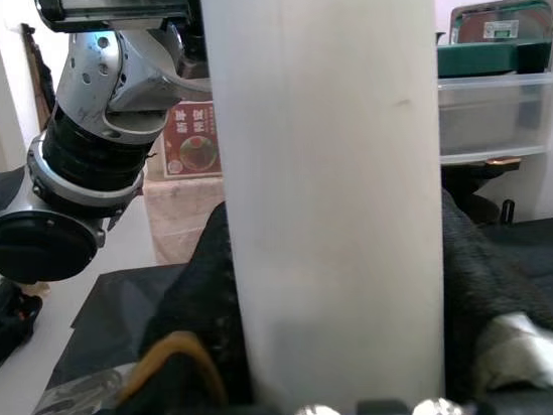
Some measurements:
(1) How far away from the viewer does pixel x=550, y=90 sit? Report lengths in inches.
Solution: The estimated depth of pixel x=550, y=90 from the camera is 29.1 in.
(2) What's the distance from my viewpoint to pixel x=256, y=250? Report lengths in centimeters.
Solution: From where the picture was taken, pixel x=256, y=250 is about 6.1 cm away.
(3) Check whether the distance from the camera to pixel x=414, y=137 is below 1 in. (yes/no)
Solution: No
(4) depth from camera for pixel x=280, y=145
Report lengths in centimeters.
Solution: The estimated depth of pixel x=280, y=145 from the camera is 6.4 cm.
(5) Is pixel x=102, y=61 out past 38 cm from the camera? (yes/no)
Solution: No
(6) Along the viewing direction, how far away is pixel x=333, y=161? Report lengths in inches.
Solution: The distance between the lens and pixel x=333, y=161 is 2.4 in.
